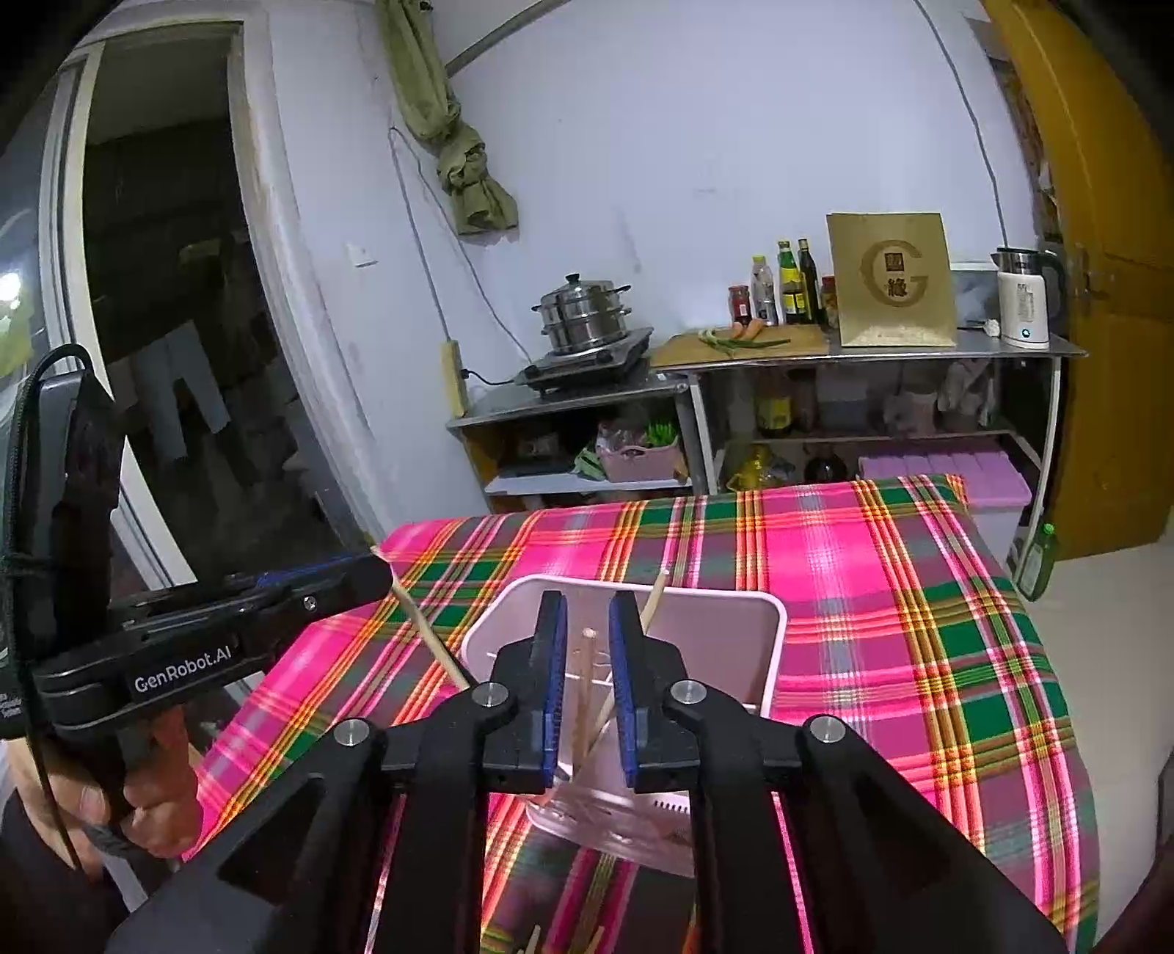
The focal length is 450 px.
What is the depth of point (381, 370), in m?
1.11
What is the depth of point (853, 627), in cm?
29.7
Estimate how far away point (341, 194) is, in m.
0.91
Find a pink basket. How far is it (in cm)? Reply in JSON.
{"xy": [625, 465], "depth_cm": 121.2}
